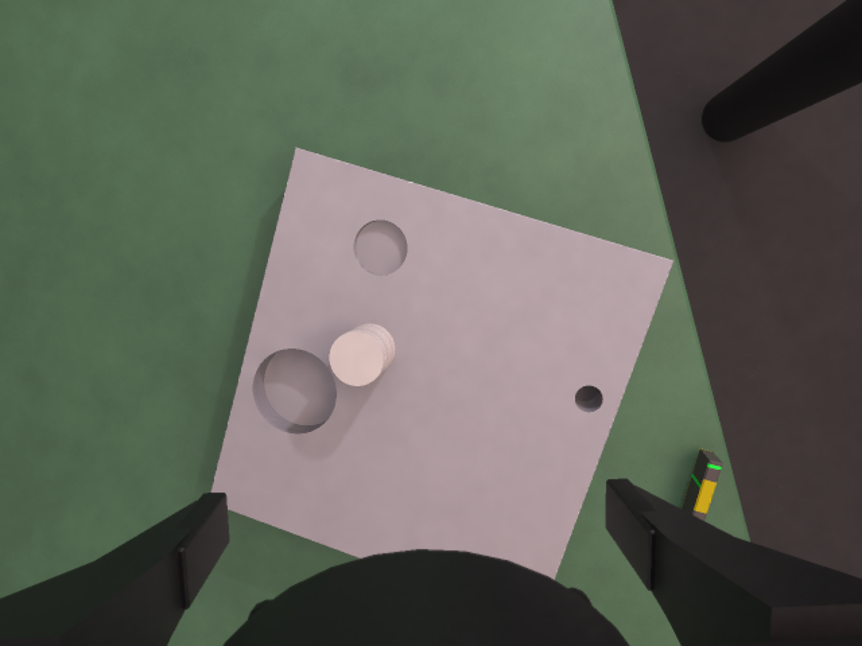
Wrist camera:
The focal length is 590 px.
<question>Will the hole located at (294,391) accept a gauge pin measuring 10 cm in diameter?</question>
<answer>no</answer>
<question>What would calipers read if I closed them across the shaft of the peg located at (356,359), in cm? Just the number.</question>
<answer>3</answer>
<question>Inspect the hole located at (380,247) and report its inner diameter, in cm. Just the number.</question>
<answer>3</answer>
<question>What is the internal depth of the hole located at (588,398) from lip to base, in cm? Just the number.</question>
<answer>2</answer>
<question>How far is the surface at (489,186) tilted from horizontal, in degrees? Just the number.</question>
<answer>0</answer>
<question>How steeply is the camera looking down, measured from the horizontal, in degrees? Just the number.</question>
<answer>78</answer>
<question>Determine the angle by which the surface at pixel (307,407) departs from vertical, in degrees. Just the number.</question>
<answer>90</answer>
